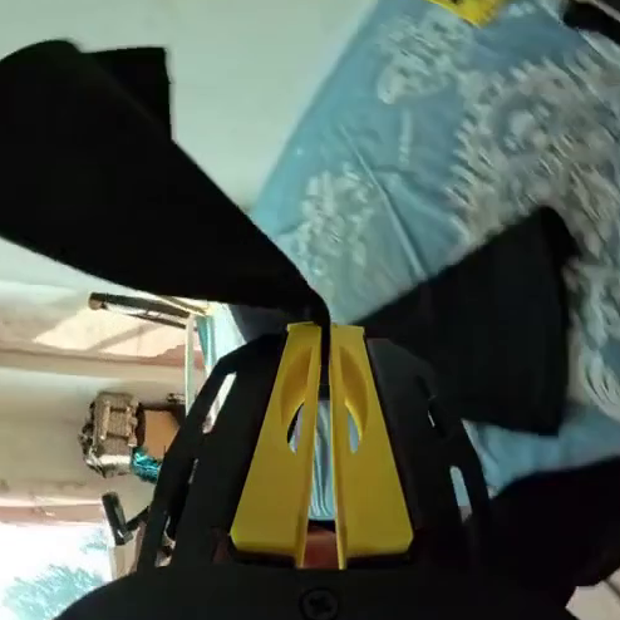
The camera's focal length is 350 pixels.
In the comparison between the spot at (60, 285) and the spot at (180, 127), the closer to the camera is the spot at (180, 127).
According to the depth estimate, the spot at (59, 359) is 2.31 m from the camera.
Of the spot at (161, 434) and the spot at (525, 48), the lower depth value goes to the spot at (525, 48).
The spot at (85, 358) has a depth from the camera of 2.42 m.
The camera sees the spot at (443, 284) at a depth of 0.45 m.
